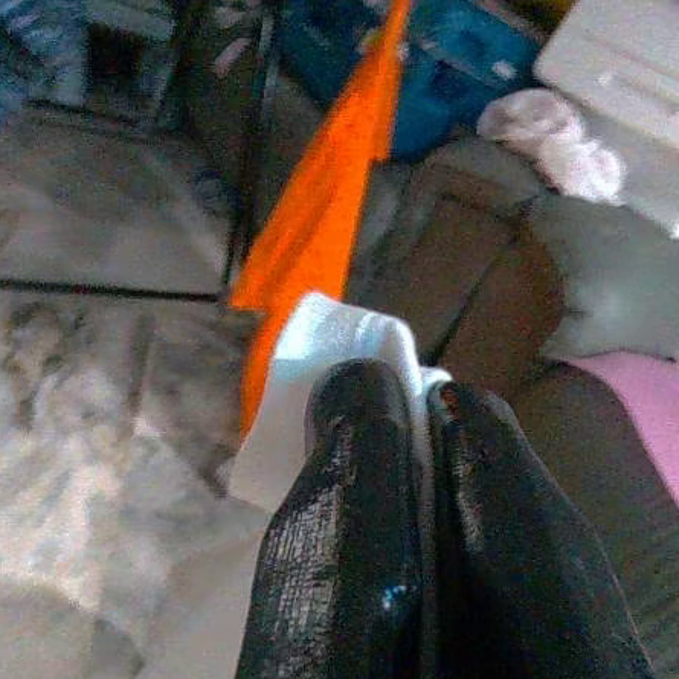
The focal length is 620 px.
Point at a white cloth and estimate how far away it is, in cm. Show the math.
Pixel: (533, 121)
Edges: (497, 99), (621, 186)
Span in the image = √((621 − 497)² + (186 − 99)²) = 151 px
Physical span ≈ 21.9 cm
Distance = focal length × physical span ÷ span in the image = 620 × 21.9 ÷ 151 = 89.9 cm
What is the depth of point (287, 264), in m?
0.584
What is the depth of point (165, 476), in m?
0.853
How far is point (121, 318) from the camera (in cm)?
103.4
